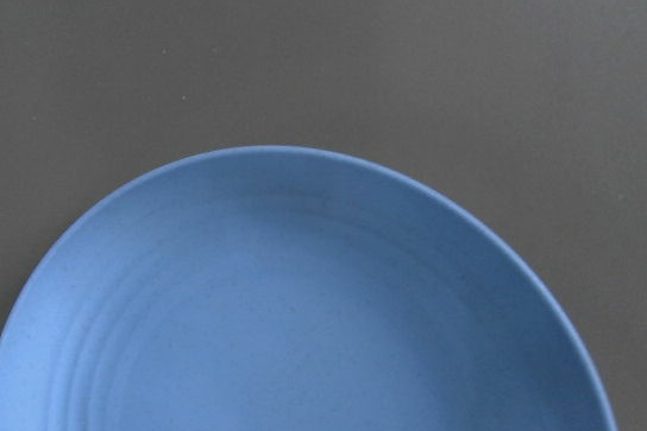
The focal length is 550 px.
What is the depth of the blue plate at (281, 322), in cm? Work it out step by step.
Actual size ≈ 20.0 cm
Opposite edges: (5, 329), (572, 329)
Size in the image = 572 - 5 = 567 px
Depth = focal length · actual size / size in the image = 550 · 20.0 / 567 = 19.4 cm
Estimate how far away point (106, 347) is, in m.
0.224
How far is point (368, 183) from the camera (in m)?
0.187
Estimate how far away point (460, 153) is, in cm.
20.5
